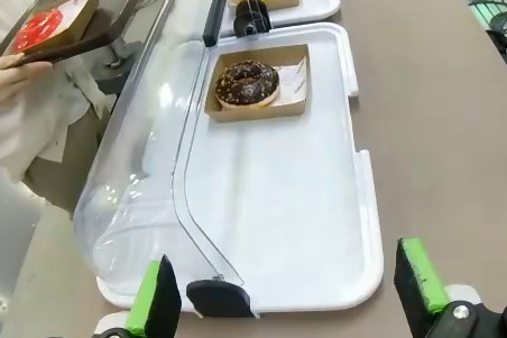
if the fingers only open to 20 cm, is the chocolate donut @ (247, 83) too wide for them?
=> no
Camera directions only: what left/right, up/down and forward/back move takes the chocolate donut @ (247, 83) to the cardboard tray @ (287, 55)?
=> 6.1 cm to the right, 4.9 cm up, 4.1 cm forward
